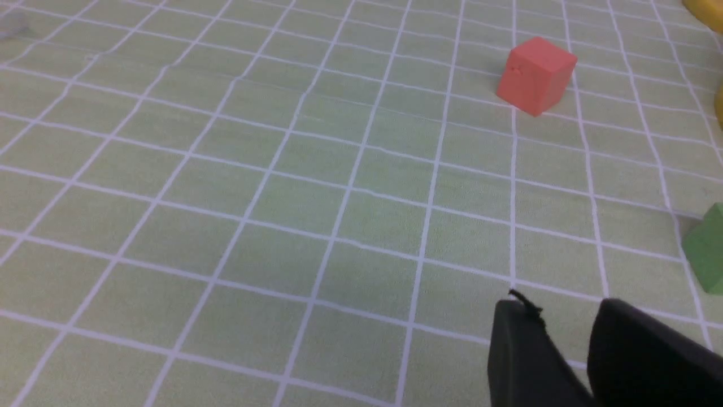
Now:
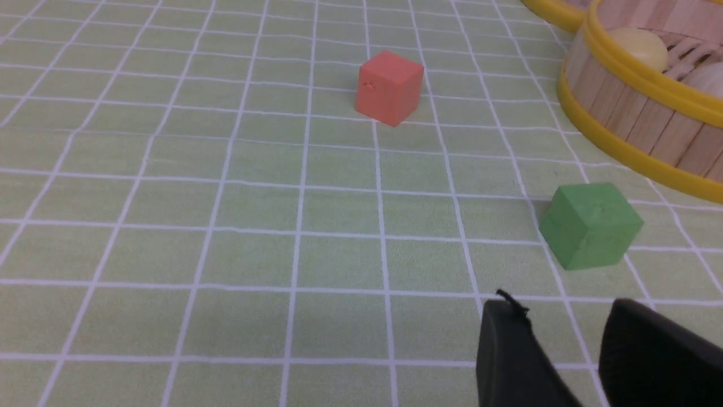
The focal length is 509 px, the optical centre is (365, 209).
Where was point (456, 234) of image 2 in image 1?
[591, 235]
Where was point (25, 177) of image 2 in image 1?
[191, 114]
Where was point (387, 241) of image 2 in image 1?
[517, 229]
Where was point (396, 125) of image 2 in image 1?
[537, 115]
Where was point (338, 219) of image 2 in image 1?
[470, 199]
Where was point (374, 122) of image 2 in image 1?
[513, 109]
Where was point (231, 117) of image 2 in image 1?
[375, 86]
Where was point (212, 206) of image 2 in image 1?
[351, 167]
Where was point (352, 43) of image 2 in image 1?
[498, 27]
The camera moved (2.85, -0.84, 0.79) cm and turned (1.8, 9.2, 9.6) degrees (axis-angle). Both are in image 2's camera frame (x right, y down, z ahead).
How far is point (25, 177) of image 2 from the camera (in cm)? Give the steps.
Match in image 1: (191, 114)
Lens distortion: small
Without the rotation = (191, 114) rotated by (-1.8, -9.2, -9.6) degrees = (81, 164)
Parallax in x = 81 - 25 = 56 px
Pixels from centre = 81 - 365 = -284 px
Depth = (focal length · move right - pixels from centre · move ahead) / parallax = (509 · 2.85 - (-284) · 0.79) / 56 = (1450.65 - (-224.36)) / 56 = 1675.01 / 56 = 29.9 cm
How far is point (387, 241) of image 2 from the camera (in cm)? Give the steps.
Match in image 1: (517, 229)
Lens distortion: small
Without the rotation = (517, 229) rotated by (-1.8, -9.2, -9.6) degrees = (434, 226)
Parallax in x = 434 - 387 = 47 px
Pixels from centre = 434 - 365 = 69 px
Depth = (focal length · move right - pixels from centre · move ahead) / parallax = (509 · 2.85 - 69 · 0.79) / 47 = (1450.65 - 54.51) / 47 = 1396.14 / 47 = 29.7 cm
